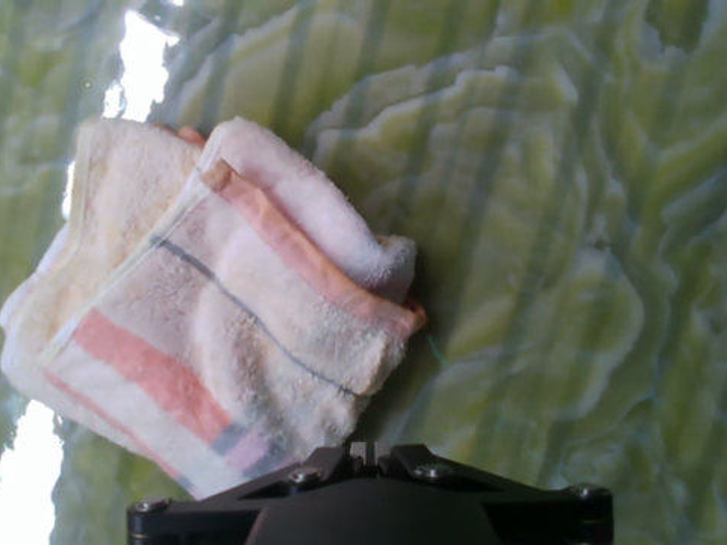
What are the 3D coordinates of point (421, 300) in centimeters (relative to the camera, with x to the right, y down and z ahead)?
(3.3, 1.6, 38.5)

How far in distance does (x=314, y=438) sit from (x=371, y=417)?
5.0cm

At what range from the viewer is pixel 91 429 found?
384 mm

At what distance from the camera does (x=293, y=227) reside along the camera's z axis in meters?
0.345

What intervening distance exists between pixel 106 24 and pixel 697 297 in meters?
0.359

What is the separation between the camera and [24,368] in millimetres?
371

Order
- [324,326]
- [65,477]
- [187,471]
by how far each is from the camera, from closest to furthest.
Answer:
[324,326] → [187,471] → [65,477]

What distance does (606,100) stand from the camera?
14.15 inches

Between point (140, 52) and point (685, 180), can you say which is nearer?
point (685, 180)

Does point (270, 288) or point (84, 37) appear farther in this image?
point (84, 37)

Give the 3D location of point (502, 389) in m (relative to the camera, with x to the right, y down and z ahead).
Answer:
(0.078, 0.066, 0.385)

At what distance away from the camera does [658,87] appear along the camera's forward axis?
0.355m

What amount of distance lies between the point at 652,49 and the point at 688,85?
0.088 feet

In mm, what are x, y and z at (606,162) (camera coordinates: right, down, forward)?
(130, -59, 363)

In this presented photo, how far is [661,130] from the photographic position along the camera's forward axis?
35.8cm

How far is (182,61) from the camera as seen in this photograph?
0.387 m

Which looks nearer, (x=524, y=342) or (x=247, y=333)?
(x=247, y=333)

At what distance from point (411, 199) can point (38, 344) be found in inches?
8.37

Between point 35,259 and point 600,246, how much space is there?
326 millimetres

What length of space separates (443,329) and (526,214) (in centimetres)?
7.9

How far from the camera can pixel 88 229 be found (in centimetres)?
35.6

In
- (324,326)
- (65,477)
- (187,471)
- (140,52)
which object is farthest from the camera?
(65,477)

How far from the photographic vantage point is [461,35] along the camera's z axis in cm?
36.6
